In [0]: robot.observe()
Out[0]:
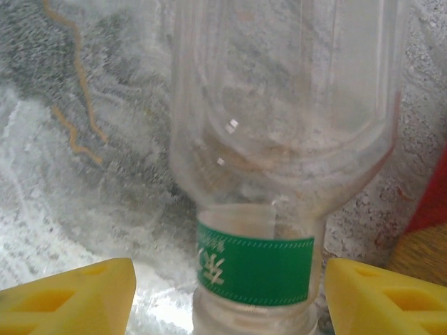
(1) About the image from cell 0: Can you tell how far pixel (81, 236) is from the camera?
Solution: 11.6 cm
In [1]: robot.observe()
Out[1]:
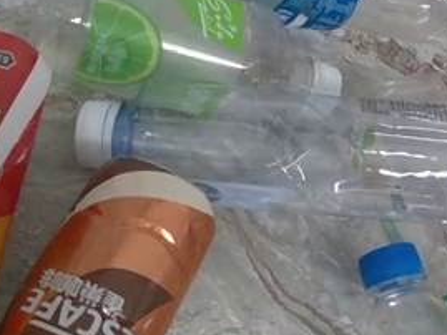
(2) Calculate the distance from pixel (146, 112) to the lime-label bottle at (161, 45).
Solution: 3.4 cm
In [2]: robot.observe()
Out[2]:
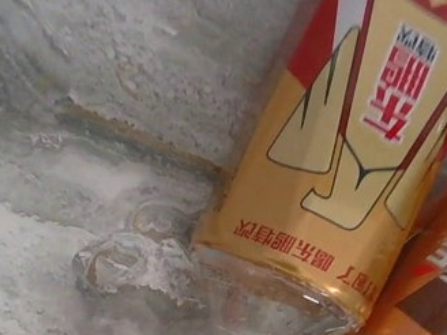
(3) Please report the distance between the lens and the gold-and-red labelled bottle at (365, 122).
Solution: 17.1 cm
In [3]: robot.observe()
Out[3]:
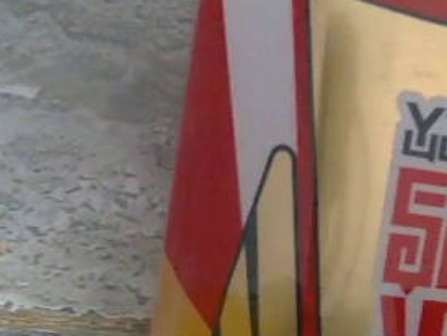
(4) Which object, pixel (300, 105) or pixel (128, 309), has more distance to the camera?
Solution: pixel (128, 309)
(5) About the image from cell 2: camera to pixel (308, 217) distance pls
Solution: 16.1 cm
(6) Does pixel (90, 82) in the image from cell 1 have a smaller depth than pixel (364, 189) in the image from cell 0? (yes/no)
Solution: no
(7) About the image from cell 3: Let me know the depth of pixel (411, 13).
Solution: 6.8 cm
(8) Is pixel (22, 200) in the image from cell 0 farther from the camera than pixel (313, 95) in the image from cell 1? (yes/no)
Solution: no
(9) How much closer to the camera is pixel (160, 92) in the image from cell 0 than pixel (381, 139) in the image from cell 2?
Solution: 5.7 cm
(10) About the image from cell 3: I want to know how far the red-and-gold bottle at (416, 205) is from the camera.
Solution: 7.0 cm
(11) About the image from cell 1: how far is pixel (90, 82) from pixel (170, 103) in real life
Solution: 4.2 cm
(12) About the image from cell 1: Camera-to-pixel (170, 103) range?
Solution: 31.0 cm
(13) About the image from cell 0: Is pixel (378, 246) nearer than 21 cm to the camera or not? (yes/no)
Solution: yes
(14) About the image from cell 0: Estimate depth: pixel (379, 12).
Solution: 11.7 cm
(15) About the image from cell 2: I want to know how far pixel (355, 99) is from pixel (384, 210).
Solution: 3.5 cm
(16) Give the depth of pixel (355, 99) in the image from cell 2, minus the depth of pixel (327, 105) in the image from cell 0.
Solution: 5.3 cm
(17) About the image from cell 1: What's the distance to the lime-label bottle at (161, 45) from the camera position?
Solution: 30.3 cm
